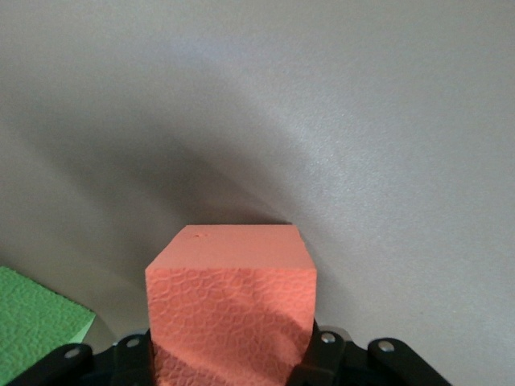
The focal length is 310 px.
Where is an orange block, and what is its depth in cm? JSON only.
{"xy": [231, 287], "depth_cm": 10.5}
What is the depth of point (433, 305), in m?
0.171
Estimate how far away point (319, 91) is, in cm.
15.8
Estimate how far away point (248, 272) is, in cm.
10.4
